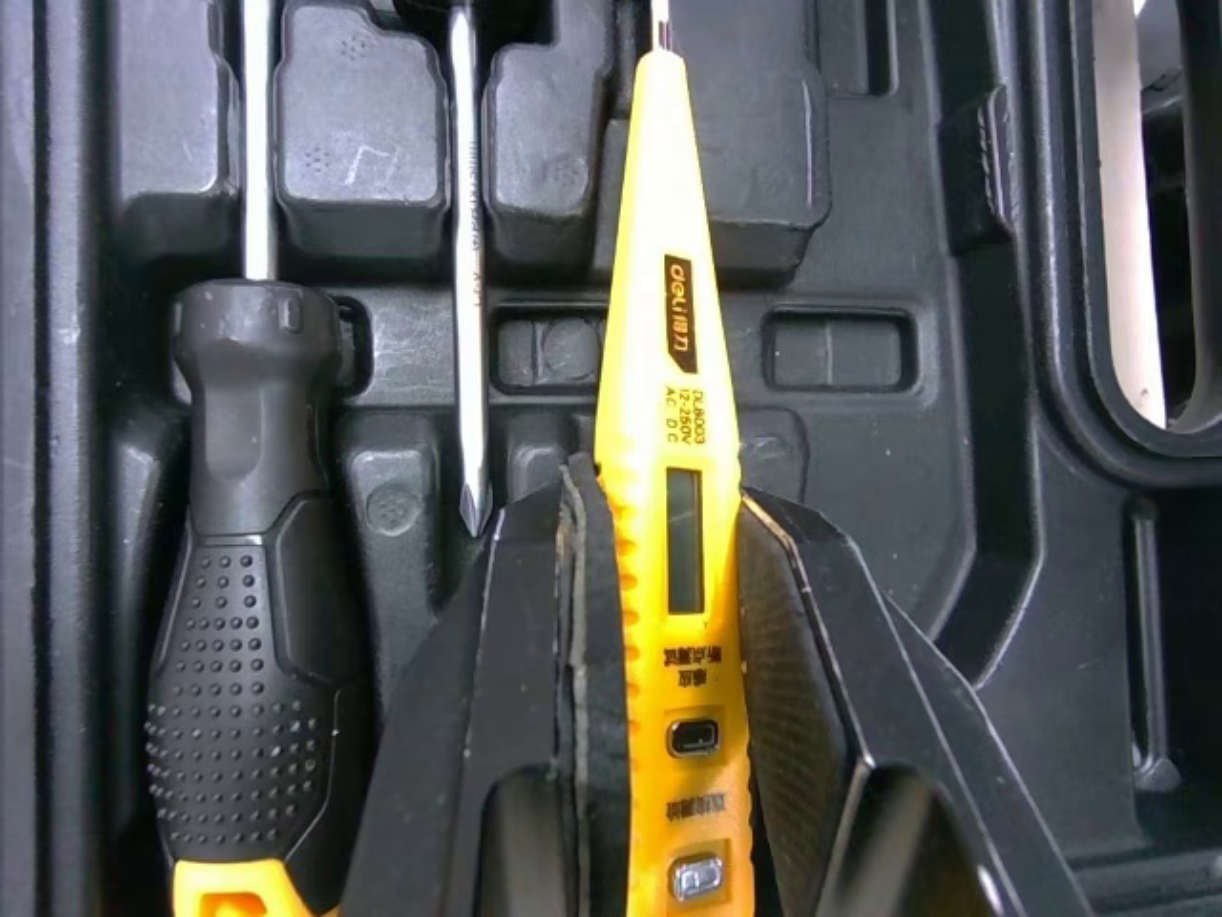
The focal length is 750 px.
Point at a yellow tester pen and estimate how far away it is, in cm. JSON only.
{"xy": [669, 428], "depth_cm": 9.1}
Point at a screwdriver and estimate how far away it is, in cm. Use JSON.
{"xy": [260, 702], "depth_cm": 8.1}
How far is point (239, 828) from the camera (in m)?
0.08
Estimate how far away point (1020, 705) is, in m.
0.11
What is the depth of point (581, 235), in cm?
9.8
